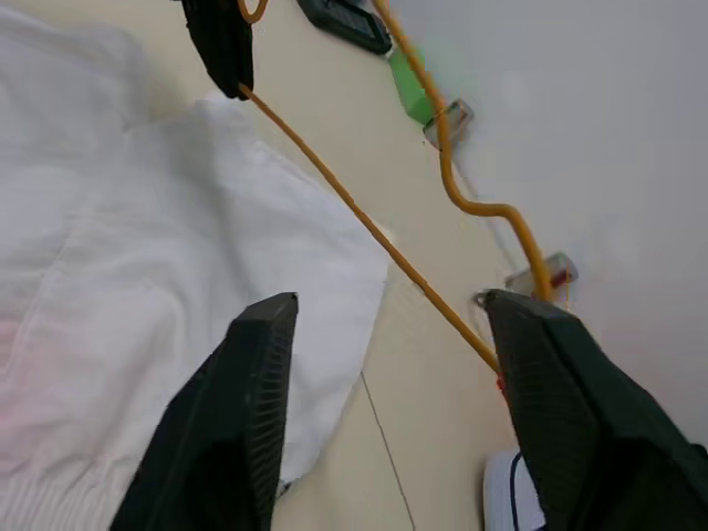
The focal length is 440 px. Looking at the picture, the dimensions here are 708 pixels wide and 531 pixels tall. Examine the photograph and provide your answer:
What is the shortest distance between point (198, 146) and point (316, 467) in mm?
274

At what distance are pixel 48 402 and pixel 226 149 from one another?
25.6 cm

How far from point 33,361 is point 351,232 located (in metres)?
0.29

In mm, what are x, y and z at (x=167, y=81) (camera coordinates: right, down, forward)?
(-167, -172, 400)

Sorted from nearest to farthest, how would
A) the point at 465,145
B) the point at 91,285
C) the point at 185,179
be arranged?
the point at 91,285 < the point at 185,179 < the point at 465,145

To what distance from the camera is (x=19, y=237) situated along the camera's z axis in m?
0.24

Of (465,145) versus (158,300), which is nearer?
(158,300)

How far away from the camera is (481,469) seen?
39.3cm

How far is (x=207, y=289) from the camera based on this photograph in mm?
300

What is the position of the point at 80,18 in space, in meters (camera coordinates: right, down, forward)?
(-0.234, -0.217, 0.375)

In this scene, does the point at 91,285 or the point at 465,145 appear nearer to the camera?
the point at 91,285

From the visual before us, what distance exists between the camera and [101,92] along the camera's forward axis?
13.01 inches

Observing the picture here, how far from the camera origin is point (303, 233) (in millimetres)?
399

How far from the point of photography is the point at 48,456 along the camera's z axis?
0.20m

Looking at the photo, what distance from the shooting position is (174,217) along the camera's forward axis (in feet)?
1.04

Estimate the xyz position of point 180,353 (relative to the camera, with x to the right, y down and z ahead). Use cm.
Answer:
(-10.0, 5.3, 26.1)

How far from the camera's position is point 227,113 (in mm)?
421

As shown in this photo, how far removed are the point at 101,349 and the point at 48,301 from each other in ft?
0.12

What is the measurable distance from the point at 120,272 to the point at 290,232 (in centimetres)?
15.5

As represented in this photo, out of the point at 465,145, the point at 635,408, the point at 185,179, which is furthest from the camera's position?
the point at 465,145

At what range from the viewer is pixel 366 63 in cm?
80.3

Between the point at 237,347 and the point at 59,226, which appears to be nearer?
the point at 237,347

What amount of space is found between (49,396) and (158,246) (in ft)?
0.38
